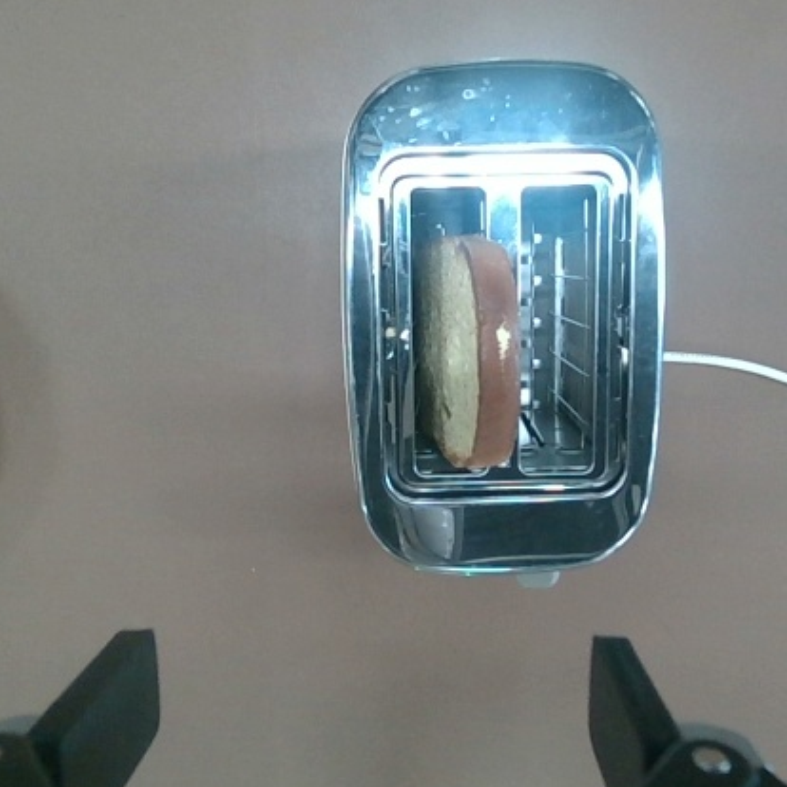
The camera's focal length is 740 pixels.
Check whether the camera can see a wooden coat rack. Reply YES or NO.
NO
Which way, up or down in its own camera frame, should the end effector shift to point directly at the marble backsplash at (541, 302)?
can't see any marble backsplash
